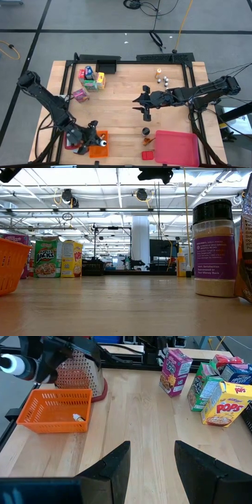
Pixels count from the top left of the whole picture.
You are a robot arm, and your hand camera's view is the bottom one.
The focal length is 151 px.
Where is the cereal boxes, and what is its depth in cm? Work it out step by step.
Pixel: (221, 397)
Opposite edges: (204, 424), (243, 384)
Apparent size = √((243 − 204)² + (424 − 384)²) = 56 px
Actual size ≈ 13.4 cm
Distance = focal length × actual size ÷ apparent size = 151 × 13.4 ÷ 56 = 36.1 cm
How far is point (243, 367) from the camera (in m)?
0.404
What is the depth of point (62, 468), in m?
0.327
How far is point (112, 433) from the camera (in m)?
0.388
